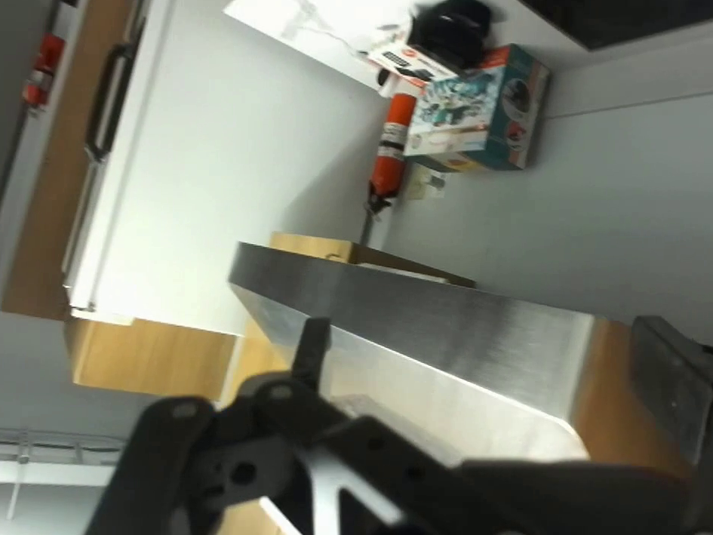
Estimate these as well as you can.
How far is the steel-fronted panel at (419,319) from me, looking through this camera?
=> 0.52 m
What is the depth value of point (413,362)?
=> 0.51 m
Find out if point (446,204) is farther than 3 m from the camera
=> No
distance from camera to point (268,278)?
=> 0.85 m
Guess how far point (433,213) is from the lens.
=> 1.55 m
